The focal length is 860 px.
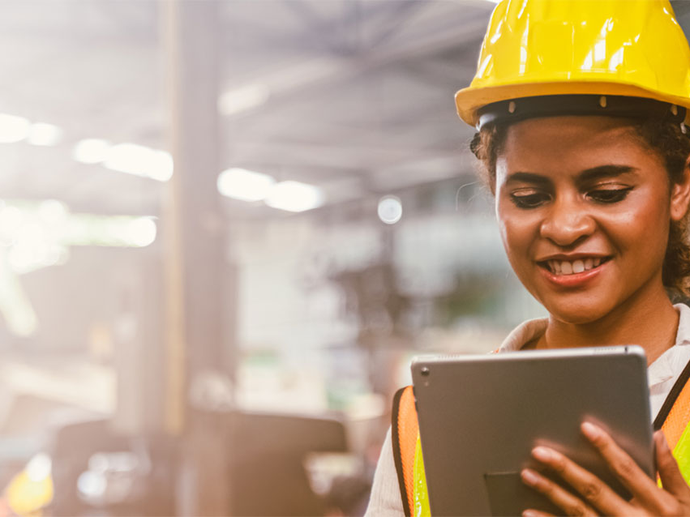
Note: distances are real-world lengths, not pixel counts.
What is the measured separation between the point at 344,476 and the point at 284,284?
7415 mm

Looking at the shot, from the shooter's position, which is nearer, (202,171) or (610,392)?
(610,392)

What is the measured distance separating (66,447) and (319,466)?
14.8 ft

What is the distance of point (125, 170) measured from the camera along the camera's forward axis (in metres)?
13.9

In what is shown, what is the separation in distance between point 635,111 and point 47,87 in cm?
1086

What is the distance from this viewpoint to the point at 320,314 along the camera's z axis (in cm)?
1651

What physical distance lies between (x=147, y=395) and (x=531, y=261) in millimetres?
6513

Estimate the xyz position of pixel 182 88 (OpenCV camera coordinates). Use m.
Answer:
(-1.44, -1.51, 7.69)

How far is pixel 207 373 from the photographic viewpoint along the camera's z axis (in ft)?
25.1

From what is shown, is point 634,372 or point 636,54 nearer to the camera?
point 634,372

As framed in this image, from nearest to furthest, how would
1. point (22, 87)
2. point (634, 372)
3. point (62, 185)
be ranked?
point (634, 372) → point (22, 87) → point (62, 185)

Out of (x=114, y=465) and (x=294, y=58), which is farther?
(x=294, y=58)

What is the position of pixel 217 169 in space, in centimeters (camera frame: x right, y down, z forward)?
(-117, -82, 798)

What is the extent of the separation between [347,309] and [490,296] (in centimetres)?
265

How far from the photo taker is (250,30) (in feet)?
33.5

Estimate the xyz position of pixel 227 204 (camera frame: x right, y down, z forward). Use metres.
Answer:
(-2.14, -0.98, 15.81)

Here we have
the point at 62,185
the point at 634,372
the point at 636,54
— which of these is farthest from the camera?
the point at 62,185

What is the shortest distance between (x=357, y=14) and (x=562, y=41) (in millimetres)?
9667

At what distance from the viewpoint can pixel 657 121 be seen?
1.25 meters

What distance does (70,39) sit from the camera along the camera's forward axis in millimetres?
9869

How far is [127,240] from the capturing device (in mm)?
14103

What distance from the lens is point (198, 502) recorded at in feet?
27.0

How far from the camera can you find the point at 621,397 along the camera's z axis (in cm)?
95
